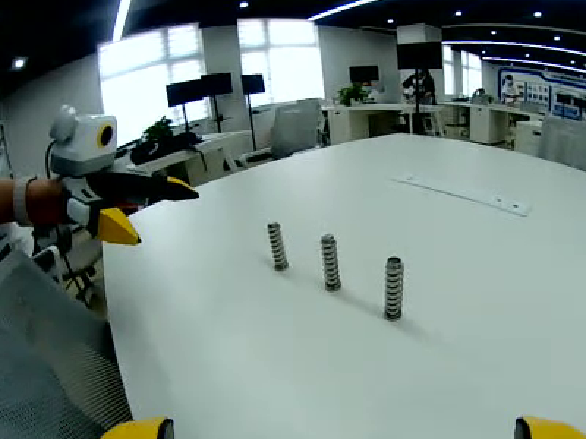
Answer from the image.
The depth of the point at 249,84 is 464.3 centimetres.
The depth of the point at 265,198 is 63.6 centimetres.
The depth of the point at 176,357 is 25.4 centimetres.
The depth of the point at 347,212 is 49.8 centimetres.
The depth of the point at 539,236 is 33.8 centimetres.
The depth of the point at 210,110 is 468.5 centimetres.
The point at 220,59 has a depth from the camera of 447.6 centimetres.
